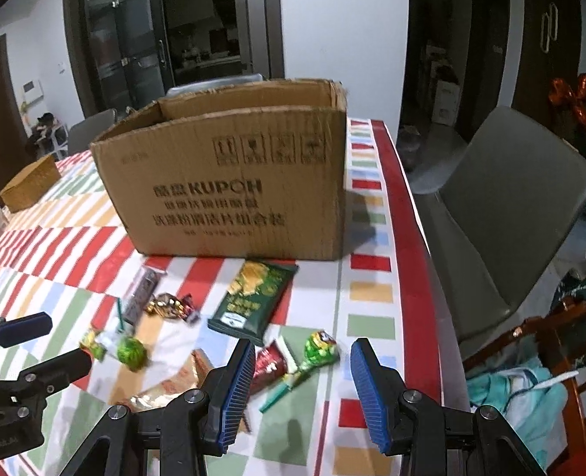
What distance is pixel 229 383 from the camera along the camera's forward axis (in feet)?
0.262

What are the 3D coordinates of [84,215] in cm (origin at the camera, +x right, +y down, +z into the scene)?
(-38.2, -5.5, 38.6)

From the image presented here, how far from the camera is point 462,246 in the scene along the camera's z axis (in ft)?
1.977

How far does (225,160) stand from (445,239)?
2.042 feet

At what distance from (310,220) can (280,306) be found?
7.8 centimetres

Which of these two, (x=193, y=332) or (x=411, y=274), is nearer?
(x=193, y=332)

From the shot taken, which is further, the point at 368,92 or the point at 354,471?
the point at 368,92

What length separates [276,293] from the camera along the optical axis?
9.06 inches

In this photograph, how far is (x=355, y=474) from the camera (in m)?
0.122

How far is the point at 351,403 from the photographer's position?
0.162 metres

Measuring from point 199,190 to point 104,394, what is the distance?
20.3cm

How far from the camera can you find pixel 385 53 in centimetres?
102.4

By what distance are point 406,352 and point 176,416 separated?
183mm

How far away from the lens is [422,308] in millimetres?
214

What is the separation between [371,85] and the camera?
1159 millimetres

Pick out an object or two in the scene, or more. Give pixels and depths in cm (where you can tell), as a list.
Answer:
- grey chair (508, 217): 45.6 cm
- red wrapper (271, 361): 17.4 cm
- woven box (31, 188)
- dark green packet (255, 300): 22.2 cm
- open cardboard box (234, 182): 20.7 cm

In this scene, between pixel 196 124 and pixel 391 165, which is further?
pixel 391 165

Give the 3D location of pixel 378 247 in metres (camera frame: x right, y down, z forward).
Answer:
(0.090, 0.009, 0.274)
